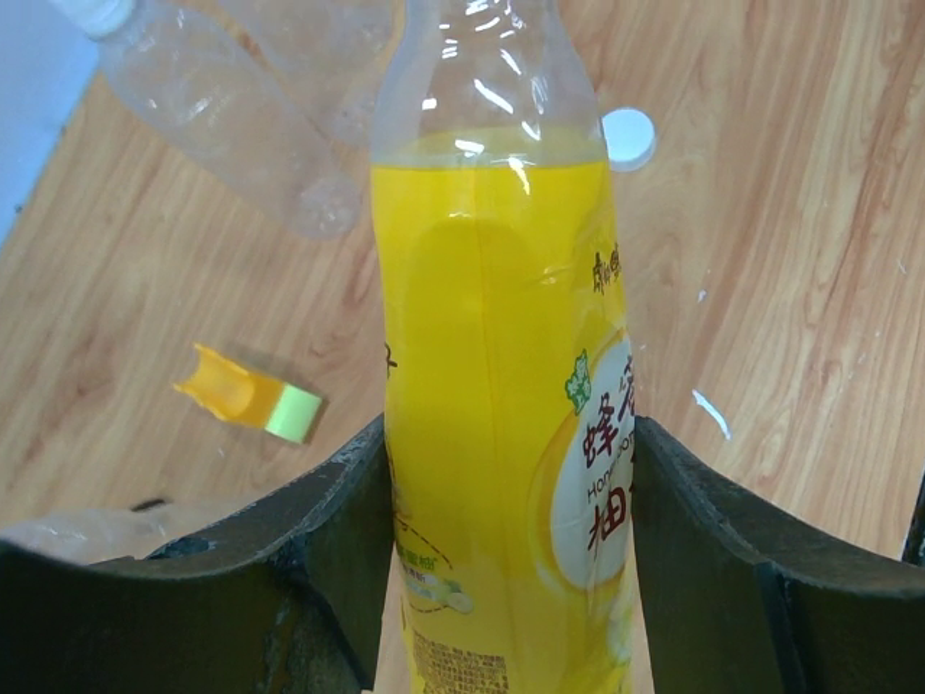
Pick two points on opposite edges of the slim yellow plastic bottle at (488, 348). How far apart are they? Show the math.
Physical size ≈ 4.4 cm
Edge pixels: (388, 354), (627, 340)
Size in the image = √((627 − 388)² + (354 − 340)²) = 239 px
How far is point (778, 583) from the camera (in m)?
0.065
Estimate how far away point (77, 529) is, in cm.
25.3
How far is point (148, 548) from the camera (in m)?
0.279
